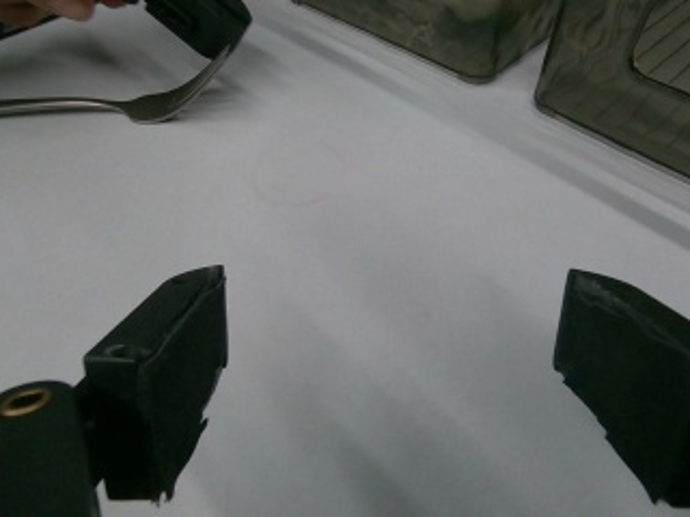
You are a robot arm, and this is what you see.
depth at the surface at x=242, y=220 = 0.183 meters
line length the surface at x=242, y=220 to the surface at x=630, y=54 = 0.156 meters
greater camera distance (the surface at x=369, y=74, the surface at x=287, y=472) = the surface at x=369, y=74
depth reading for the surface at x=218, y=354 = 0.089 meters
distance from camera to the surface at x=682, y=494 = 0.068 meters
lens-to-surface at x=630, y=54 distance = 0.169 meters
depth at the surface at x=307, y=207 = 0.185 meters
